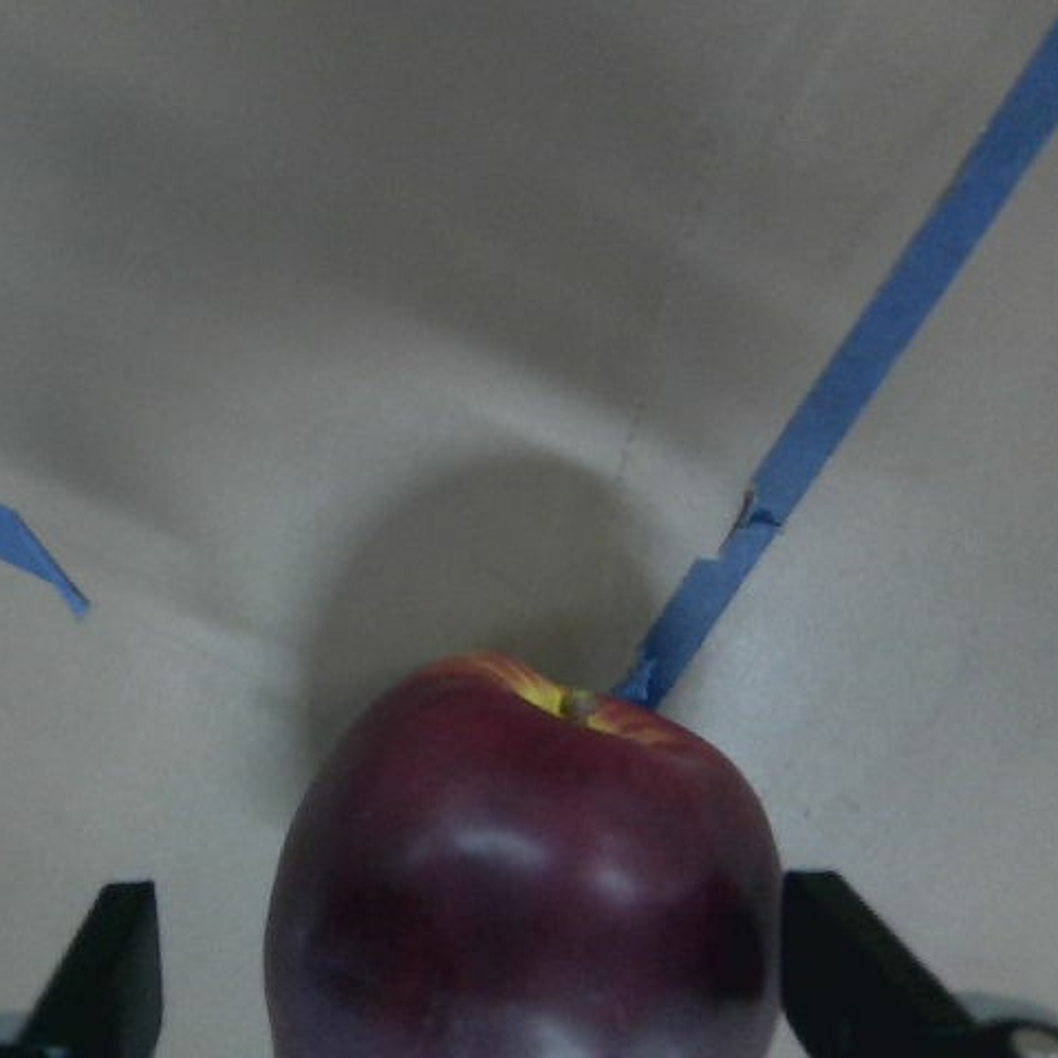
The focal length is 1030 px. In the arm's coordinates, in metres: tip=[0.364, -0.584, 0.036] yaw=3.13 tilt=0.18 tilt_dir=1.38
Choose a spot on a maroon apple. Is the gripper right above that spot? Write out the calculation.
Maroon apple: pixel (527, 871)
Going straight down, the gripper lands at: (463, 898)
Error right in the image ≈ 0.008 m
Error up in the image ≈ 0.017 m
Image right, in the arm's axes = (cos(yaw), sin(yaw)) = (cos(3.13), sin(3.13)) = (-1.000, 0.012)
Image up, in the arm's axes = (-sin(yaw), cos(yaw)) = (-0.012, -1.000)
Move = error right × image right + error up × image up = 0.008 × (-1.000, 0.012) + 0.017 × (-0.012, -1.000) = (-0.008, -0.017) m
Goal = tip + move = (0.364, -0.584) + (-0.008, -0.017) = (0.356, -0.601) m
Length of the move = √((-0.008)² + (-0.017)²) = 0.019 m
Lined up (within 0.02 m)? 0.019 < 0.02, so yes
